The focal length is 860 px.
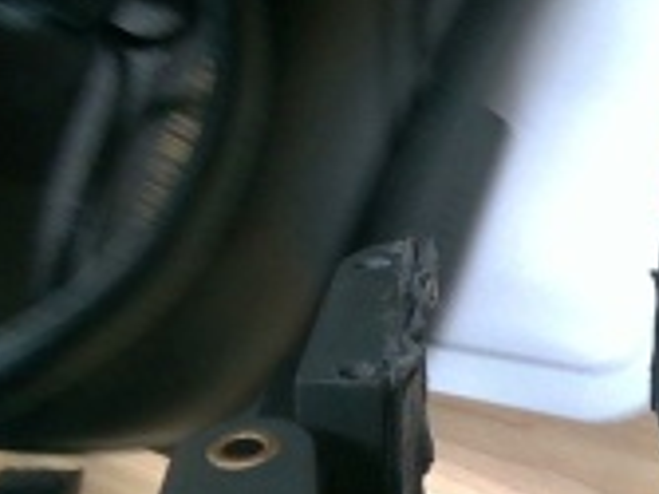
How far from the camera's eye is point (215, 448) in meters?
0.07

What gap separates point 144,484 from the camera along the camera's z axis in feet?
1.55

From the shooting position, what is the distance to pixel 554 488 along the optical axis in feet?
1.13

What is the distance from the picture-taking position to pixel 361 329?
0.08 meters

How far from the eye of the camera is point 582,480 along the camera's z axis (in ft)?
1.11

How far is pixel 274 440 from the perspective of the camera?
2.90 inches

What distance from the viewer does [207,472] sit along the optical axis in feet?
0.23

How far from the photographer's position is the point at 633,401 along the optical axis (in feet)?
0.54
